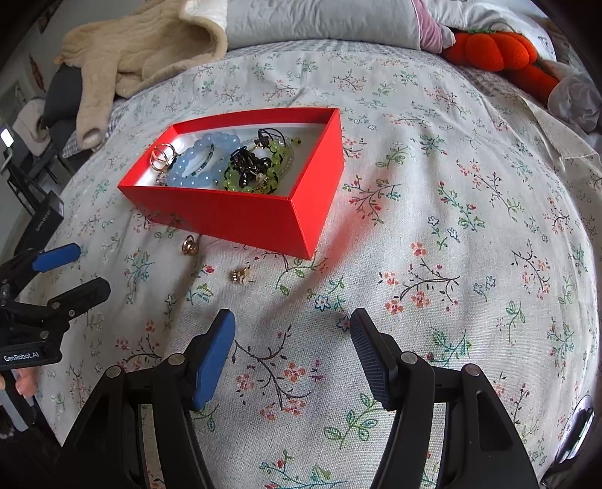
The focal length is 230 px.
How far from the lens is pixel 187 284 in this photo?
0.163 meters

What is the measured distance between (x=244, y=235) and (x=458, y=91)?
0.404 m

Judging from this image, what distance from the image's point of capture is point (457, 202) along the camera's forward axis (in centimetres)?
15.2

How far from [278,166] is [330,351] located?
115 millimetres

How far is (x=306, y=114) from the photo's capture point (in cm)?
14.8

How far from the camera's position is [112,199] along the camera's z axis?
23.8 cm

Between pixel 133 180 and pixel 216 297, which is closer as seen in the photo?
pixel 216 297

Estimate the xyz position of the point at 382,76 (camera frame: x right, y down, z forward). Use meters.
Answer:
(0.143, -0.288, 0.272)

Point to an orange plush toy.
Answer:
(497, 49)

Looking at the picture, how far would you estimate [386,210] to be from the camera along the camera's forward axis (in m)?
0.155

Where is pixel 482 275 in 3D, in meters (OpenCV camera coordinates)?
(0.131, 0.015, 0.121)

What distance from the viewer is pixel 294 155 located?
0.144 m

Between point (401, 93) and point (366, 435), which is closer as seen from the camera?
point (366, 435)

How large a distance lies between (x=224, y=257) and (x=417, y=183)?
161 millimetres

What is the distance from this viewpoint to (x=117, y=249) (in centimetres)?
19.2

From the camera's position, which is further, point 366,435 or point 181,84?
point 181,84

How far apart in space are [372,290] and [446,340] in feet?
0.187

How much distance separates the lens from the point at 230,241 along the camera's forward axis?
16.9 centimetres
